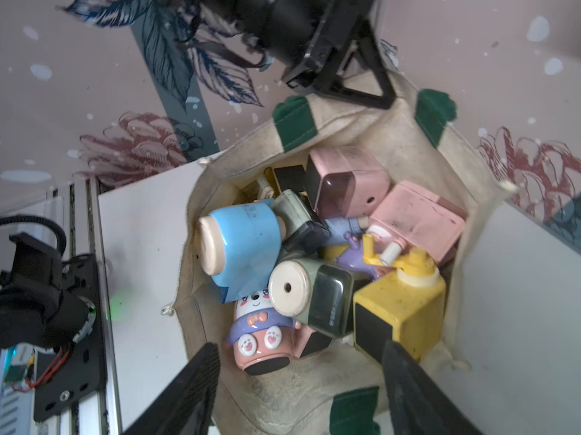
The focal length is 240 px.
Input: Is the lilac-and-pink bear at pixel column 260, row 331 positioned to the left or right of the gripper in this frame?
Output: Left.
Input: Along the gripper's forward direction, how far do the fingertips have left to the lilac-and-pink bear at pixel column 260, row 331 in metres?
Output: 0.101 m.
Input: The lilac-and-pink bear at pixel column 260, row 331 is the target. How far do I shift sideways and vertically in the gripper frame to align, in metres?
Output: Left: 0.041 m, down: 0.111 m.
